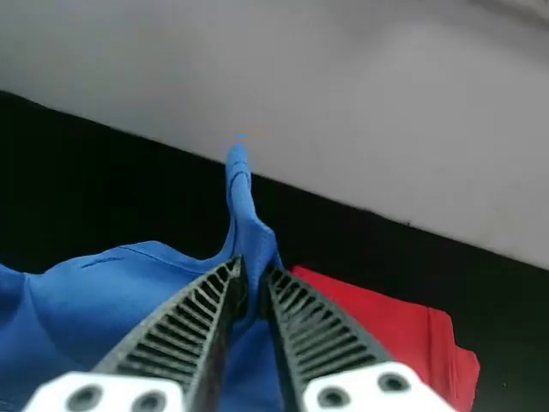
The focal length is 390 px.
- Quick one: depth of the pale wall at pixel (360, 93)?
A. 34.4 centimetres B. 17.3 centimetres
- A
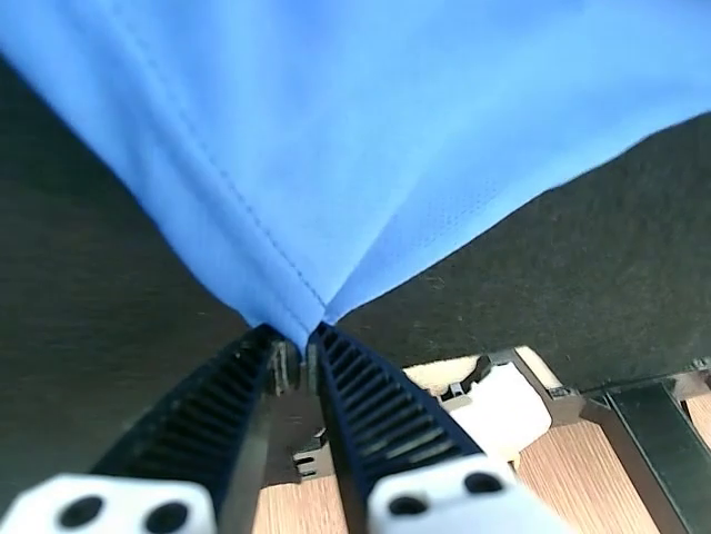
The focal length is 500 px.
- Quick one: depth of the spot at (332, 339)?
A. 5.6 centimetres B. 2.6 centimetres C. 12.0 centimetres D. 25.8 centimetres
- C
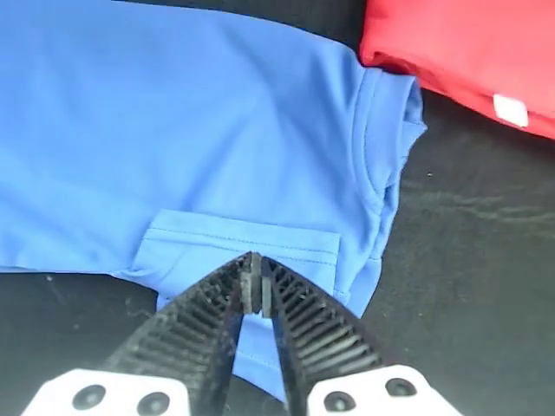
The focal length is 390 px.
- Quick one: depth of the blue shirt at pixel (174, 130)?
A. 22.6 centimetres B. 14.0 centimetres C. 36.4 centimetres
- A
